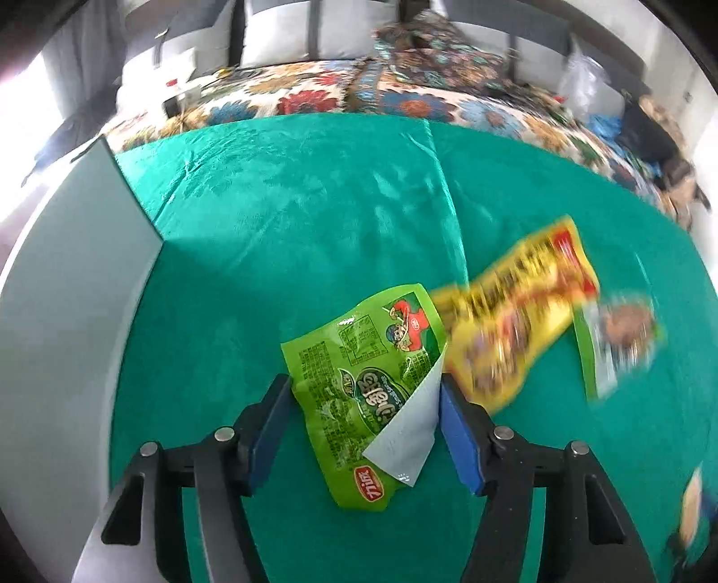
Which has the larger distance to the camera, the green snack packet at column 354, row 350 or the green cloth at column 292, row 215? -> I'd go with the green cloth.
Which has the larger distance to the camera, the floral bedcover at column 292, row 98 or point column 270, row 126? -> I'd go with the floral bedcover at column 292, row 98.
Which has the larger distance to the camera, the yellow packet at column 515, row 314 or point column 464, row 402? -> I'd go with the yellow packet at column 515, row 314.
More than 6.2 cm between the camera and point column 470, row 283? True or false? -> True
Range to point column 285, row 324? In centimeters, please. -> It's 13.8 cm away.
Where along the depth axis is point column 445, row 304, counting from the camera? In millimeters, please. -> Close to 142 mm.
